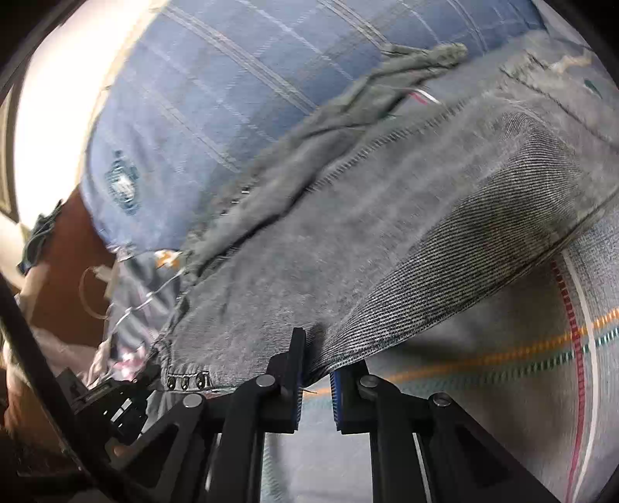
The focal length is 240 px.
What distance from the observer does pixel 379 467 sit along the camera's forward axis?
4.1cm

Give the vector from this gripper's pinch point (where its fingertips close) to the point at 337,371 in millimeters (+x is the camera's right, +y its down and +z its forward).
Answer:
(8, 2, -45)

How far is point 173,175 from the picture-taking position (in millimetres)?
339

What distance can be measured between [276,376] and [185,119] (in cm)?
37.3

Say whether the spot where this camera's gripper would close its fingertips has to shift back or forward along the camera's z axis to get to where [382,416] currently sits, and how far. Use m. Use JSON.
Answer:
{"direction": "back", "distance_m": 0.072}

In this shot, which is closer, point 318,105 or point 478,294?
point 478,294

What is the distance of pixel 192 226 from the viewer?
427 millimetres

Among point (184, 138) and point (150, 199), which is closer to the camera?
point (184, 138)

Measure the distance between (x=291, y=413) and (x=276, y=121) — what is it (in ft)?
1.10

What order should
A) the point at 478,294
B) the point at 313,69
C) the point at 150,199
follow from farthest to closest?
the point at 150,199 → the point at 313,69 → the point at 478,294

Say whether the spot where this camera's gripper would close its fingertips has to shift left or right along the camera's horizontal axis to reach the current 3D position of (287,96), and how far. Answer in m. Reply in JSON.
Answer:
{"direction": "left", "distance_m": 0.035}

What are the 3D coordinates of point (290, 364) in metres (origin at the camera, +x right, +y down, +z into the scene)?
(-0.009, 0.037, 0.088)

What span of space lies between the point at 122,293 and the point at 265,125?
0.47 m

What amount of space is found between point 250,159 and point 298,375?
0.33 metres

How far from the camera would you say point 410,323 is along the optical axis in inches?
3.05

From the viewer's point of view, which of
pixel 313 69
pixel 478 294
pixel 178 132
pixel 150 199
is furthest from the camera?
pixel 150 199

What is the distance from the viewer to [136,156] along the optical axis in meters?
0.31

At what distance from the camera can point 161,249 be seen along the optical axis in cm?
47.5

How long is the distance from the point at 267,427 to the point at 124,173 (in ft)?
1.67

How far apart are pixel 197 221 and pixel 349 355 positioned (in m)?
0.43

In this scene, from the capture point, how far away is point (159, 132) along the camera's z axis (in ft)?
0.92

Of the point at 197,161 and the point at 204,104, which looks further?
the point at 197,161

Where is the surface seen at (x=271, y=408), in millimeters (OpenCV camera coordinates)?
(-13, 45, 67)

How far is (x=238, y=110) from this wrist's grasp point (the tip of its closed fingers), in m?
0.31

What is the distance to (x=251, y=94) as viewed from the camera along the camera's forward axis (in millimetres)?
250

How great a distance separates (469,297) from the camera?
6.9 cm

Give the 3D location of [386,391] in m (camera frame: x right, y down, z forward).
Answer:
(0.025, 0.040, 0.069)
